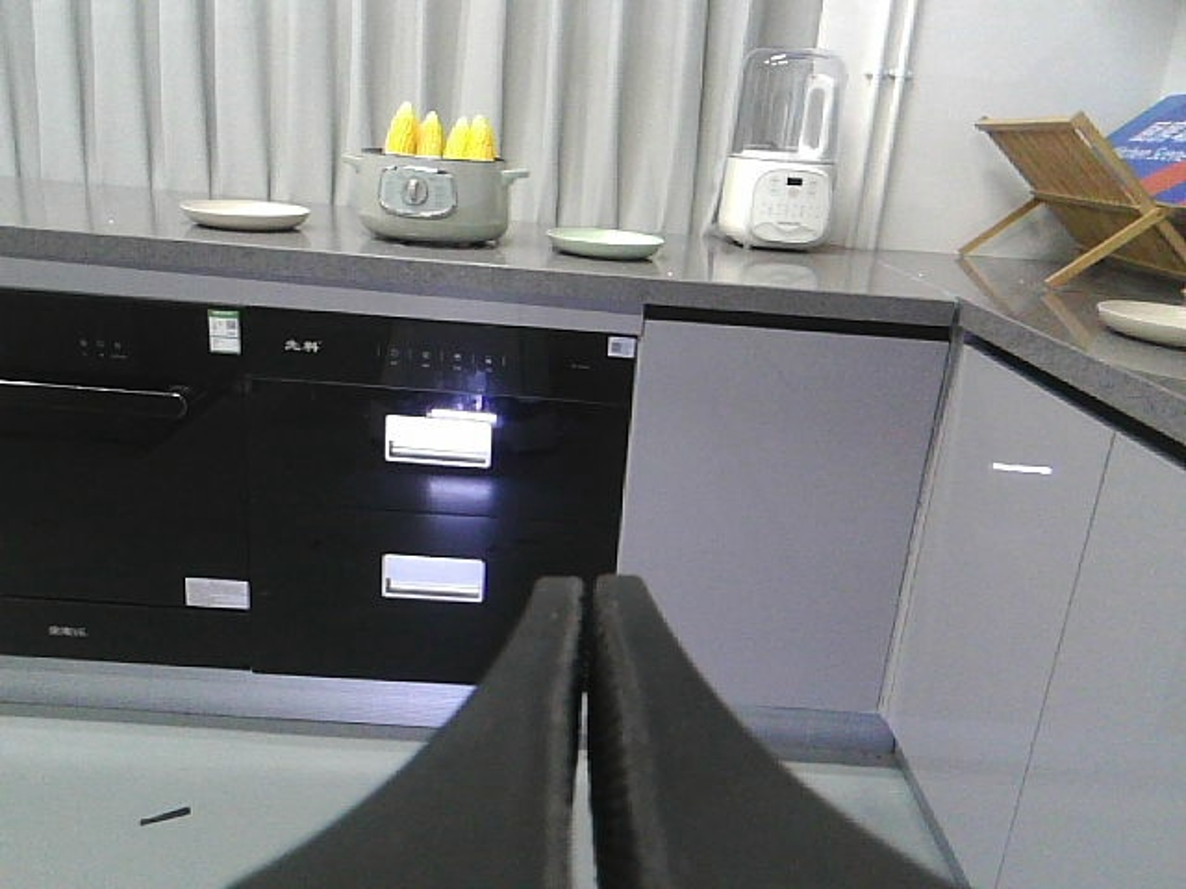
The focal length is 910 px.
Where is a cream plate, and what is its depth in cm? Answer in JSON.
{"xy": [586, 241], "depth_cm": 145.2}
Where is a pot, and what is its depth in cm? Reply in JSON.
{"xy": [410, 199], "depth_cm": 139.9}
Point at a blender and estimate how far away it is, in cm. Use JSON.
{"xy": [781, 167], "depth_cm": 170.3}
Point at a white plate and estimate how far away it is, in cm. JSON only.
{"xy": [219, 213], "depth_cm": 142.6}
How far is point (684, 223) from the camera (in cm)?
193.5
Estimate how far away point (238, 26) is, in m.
1.819
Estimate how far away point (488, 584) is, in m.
1.507
